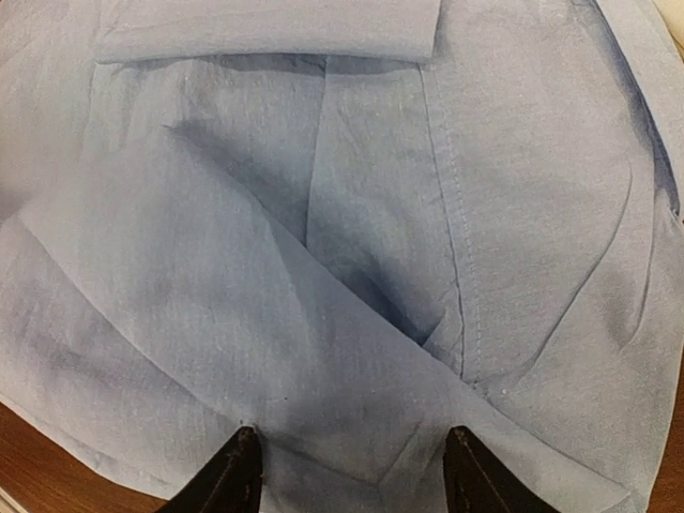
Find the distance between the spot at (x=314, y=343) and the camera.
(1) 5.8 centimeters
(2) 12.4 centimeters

2

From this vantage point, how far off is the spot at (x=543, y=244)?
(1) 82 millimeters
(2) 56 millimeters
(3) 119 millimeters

3

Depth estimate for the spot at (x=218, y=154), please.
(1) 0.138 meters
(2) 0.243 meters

1

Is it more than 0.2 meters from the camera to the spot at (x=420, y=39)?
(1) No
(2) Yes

1

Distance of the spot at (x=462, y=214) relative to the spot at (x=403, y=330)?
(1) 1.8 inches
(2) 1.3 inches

1

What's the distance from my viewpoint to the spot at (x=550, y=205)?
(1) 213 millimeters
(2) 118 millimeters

2

